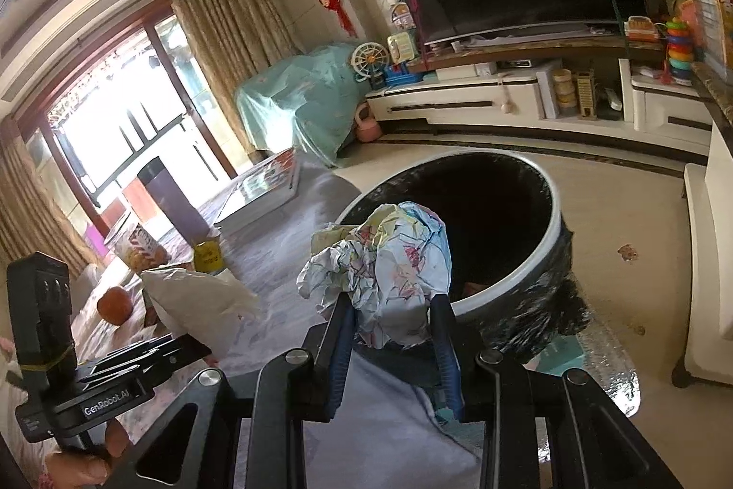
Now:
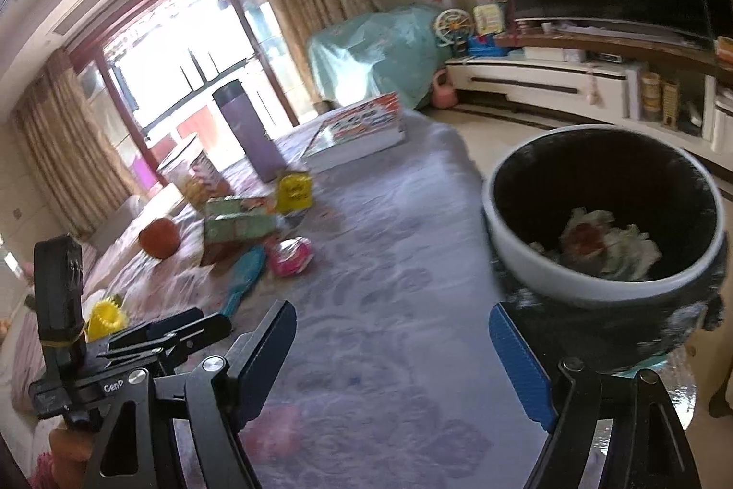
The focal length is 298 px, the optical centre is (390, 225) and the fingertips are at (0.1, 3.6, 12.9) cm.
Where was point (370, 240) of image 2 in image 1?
[256, 292]
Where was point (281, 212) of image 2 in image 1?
[203, 272]
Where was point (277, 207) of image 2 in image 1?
[197, 270]
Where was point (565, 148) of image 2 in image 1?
[418, 182]
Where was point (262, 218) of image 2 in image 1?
[190, 279]
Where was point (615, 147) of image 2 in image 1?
[467, 172]
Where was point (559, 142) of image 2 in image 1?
[411, 177]
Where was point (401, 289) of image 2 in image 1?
[270, 329]
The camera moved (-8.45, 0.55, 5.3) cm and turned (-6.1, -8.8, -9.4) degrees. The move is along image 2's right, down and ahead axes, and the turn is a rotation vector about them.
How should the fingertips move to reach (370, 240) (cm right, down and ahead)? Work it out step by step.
Same point in image 1: (256, 292)
Lens distortion: too large to triangulate
Depth ≈ 25.4 cm
Right of the camera = (x - centre x) · depth / focal length = (370 - 390) · 25.4 / 298 = -1.7 cm
Down from the camera = (y - centre y) · depth / focal length = (240 - 225) · 25.4 / 298 = 1.3 cm
From the fingertips = (right, down, depth) - fingertips = (-1.7, 1.3, 25.4) - (0.1, 3.6, 12.9) = (-1.8, -2.3, 12.5) cm
Between the fingers? no
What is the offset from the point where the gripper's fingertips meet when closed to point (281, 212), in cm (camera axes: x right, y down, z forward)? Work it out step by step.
Same point in image 1: (203, 272)
Lens distortion: too large to triangulate
Depth ≈ 34.9 cm
Right of the camera ≈ -13.4 cm
Down from the camera ≈ -1.6 cm
From the fingertips = (right, down, depth) - fingertips = (-13.4, -1.6, 34.9) - (0.1, 3.6, 12.9) = (-13.5, -5.2, 22.0) cm
Between the fingers? no
